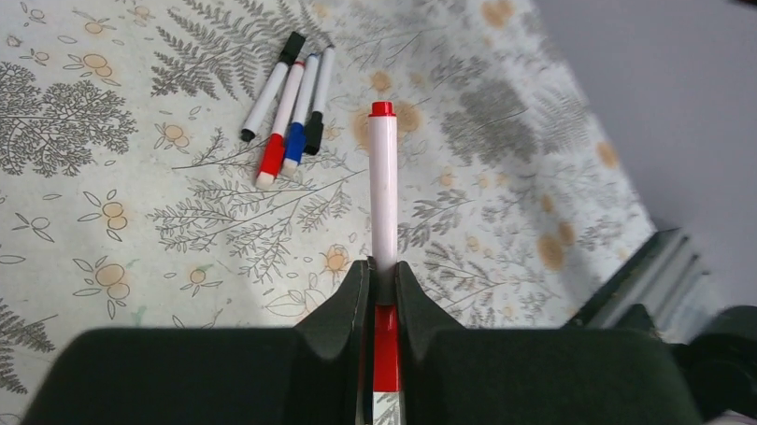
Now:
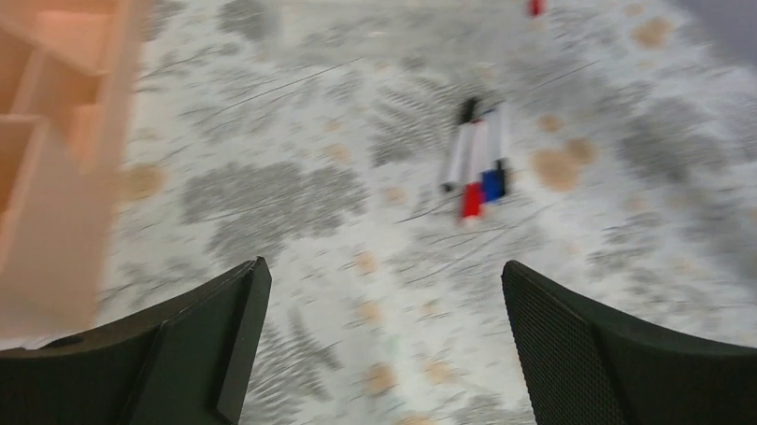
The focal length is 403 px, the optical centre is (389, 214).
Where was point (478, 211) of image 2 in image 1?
[280, 167]
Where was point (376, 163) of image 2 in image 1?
[155, 91]
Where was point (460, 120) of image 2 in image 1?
[278, 57]
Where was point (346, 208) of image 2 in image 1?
[100, 142]
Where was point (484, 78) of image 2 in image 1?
[319, 16]
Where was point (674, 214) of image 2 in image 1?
[478, 193]
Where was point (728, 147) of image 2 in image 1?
[535, 137]
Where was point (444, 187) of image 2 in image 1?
[243, 134]
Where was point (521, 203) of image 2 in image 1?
[331, 164]
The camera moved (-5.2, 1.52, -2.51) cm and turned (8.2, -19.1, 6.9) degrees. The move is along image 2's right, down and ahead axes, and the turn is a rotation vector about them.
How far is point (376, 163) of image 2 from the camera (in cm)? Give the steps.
In image 1: (155, 91)
Lens distortion: small
Corrected for the turn = (155, 91) rotated by (-8.2, 19.1, -6.9) degrees = (306, 180)
Shift in x = 306 - 376 = -70 px
Pixels from centre = 306 - 389 = -83 px
Depth = (focal length · move right - pixels from centre · move ahead) / shift = (403 · (-5.2) - (-83) · (-2.51)) / (-70) = (-2095.6 - 208.33) / (-70) = -2303.93 / (-70) = 32.9 cm
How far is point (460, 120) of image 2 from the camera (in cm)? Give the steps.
In image 1: (278, 57)
Lens distortion: small
Corrected for the turn = (278, 57) rotated by (-8.2, 19.1, -6.9) degrees = (403, 131)
Shift in x = 403 - 460 = -57 px
Pixels from centre = 403 - 389 = 14 px
Depth = (focal length · move right - pixels from centre · move ahead) / shift = (403 · (-5.2) - 14 · (-2.51)) / (-57) = (-2095.6 - (-35.14)) / (-57) = -2060.46 / (-57) = 36.1 cm
